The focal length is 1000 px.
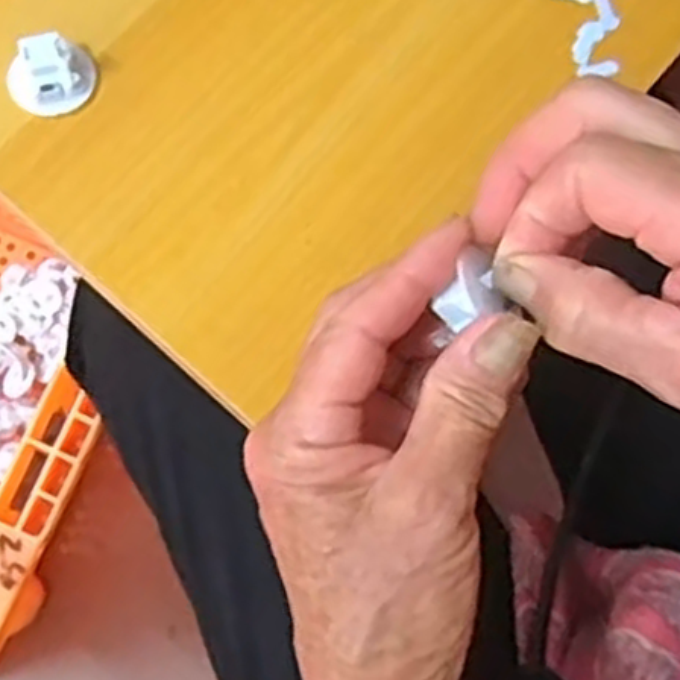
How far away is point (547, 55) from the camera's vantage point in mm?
409

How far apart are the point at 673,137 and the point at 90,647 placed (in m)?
0.67

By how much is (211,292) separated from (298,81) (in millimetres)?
94

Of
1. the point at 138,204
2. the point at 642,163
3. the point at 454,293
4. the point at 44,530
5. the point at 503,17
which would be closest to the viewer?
the point at 642,163

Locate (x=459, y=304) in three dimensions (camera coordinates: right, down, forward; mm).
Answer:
(34, -11, 304)

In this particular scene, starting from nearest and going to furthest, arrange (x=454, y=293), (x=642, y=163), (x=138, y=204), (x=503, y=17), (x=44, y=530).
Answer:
(x=642, y=163)
(x=454, y=293)
(x=138, y=204)
(x=503, y=17)
(x=44, y=530)

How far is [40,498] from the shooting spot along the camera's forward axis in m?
0.53

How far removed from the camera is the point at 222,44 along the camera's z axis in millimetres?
385

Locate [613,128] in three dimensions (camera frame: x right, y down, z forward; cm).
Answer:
(7.5, -5.9, 28.7)

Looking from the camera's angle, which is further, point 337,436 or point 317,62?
point 317,62

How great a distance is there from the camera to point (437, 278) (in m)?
0.30

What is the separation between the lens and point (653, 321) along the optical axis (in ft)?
0.91

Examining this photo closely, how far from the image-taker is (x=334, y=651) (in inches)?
11.01

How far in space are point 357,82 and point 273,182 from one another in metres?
0.06

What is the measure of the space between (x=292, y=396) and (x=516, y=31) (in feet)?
0.66

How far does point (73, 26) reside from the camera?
0.38 m

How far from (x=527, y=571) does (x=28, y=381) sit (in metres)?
0.50

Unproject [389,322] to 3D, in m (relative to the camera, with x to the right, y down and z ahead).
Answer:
(0.014, -0.005, 0.297)

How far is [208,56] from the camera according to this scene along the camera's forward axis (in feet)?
1.25

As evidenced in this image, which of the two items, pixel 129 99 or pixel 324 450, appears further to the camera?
pixel 129 99

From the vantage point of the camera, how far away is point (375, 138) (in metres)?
0.39

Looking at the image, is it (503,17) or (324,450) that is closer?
(324,450)

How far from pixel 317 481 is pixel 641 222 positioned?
0.362 ft
